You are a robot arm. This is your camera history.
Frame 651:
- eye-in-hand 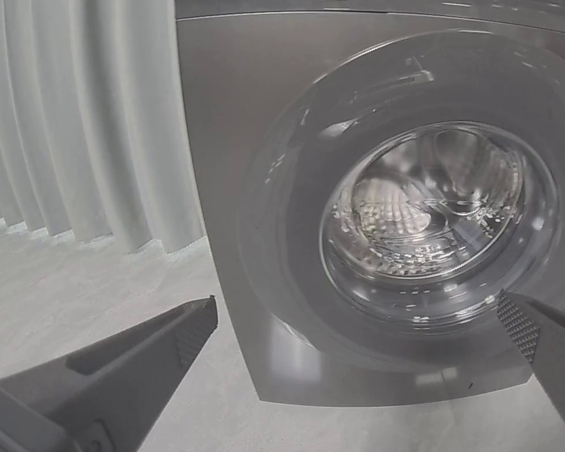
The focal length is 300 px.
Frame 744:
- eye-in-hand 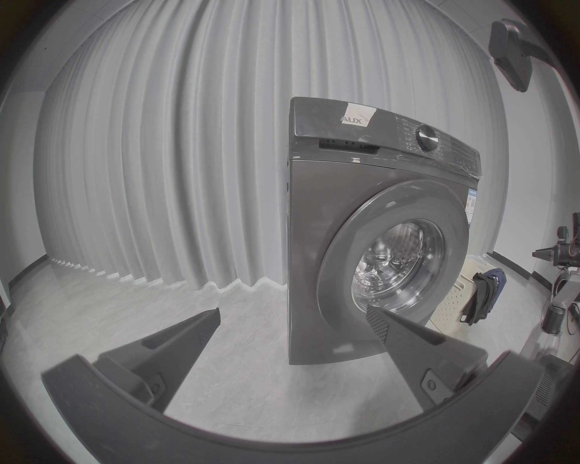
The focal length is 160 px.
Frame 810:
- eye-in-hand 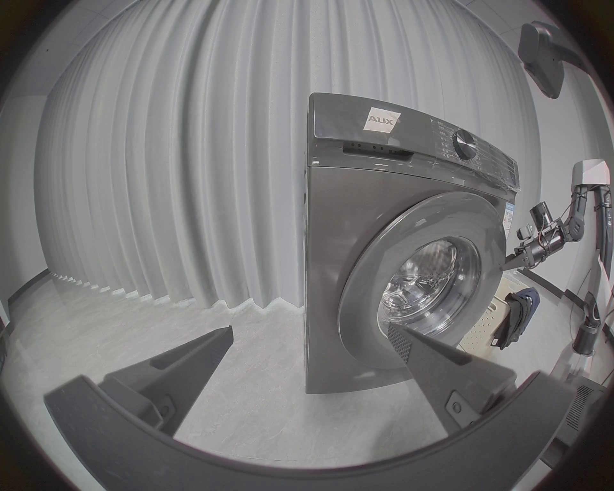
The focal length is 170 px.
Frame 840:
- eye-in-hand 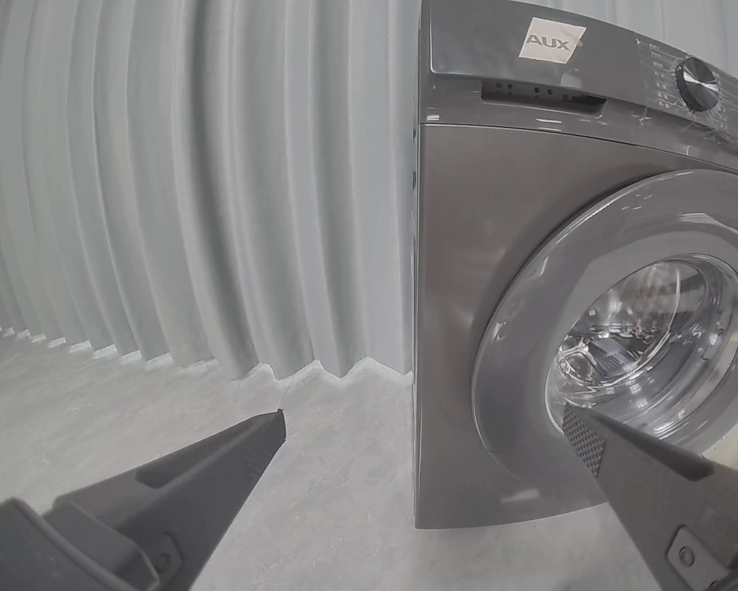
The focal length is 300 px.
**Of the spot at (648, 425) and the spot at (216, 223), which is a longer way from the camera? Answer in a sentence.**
Measured from the camera, the farther of the spot at (648, 425) and the spot at (216, 223) is the spot at (216, 223).

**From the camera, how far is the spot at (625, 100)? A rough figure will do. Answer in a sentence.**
From where the picture was taken, the spot at (625, 100) is about 17 centimeters away.

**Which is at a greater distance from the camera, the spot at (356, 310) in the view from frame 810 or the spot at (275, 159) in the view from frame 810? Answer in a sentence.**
Between the spot at (356, 310) in the view from frame 810 and the spot at (275, 159) in the view from frame 810, the greater distance from the camera belongs to the spot at (275, 159) in the view from frame 810.

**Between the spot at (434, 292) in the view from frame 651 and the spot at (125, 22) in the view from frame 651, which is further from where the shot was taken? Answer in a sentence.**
Checking the spot at (125, 22) in the view from frame 651 against the spot at (434, 292) in the view from frame 651, the farther from the camera turns out to be the spot at (125, 22) in the view from frame 651.

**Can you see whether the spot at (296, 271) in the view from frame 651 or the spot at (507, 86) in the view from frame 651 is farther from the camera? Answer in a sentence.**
Looking at the spot at (296, 271) in the view from frame 651 and the spot at (507, 86) in the view from frame 651, the one further back is the spot at (296, 271) in the view from frame 651.

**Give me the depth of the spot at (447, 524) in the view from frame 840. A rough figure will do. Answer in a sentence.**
The distance between the lens and the spot at (447, 524) in the view from frame 840 is 50 centimeters.

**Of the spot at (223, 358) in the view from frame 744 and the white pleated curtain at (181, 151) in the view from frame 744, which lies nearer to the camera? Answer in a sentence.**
When the spot at (223, 358) in the view from frame 744 and the white pleated curtain at (181, 151) in the view from frame 744 are compared by distance to the camera, the closer is the spot at (223, 358) in the view from frame 744.

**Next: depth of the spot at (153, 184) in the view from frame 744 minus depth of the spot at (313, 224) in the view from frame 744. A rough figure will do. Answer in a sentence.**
The offset in depth of the spot at (153, 184) in the view from frame 744 relative to the spot at (313, 224) in the view from frame 744 is 41 centimeters.

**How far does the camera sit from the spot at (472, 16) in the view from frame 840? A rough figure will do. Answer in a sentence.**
The z-distance from the camera to the spot at (472, 16) in the view from frame 840 is 17 centimeters.

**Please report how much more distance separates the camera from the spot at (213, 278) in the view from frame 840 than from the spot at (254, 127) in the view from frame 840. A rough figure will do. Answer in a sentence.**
From the camera, the spot at (213, 278) in the view from frame 840 is more distant than the spot at (254, 127) in the view from frame 840 by 16 centimeters.

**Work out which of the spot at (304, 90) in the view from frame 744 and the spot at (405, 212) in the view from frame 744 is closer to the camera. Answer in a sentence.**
Of the spot at (304, 90) in the view from frame 744 and the spot at (405, 212) in the view from frame 744, nearest the camera position is the spot at (405, 212) in the view from frame 744.

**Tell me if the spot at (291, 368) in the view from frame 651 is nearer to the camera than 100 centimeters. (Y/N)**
Y

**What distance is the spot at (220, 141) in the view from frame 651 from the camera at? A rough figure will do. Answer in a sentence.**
From the lens, the spot at (220, 141) in the view from frame 651 is about 32 centimeters away.

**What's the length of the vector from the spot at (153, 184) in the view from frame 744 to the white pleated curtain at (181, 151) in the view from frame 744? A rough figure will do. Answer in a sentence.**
Going straight from the spot at (153, 184) in the view from frame 744 to the white pleated curtain at (181, 151) in the view from frame 744 covers 27 centimeters.

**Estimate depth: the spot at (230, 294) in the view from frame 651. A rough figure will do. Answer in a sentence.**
The distance between the lens and the spot at (230, 294) in the view from frame 651 is 45 centimeters.

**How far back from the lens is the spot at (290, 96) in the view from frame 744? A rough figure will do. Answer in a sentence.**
The distance between the lens and the spot at (290, 96) in the view from frame 744 is 65 centimeters.

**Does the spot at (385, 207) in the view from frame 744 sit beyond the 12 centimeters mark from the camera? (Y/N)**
Y

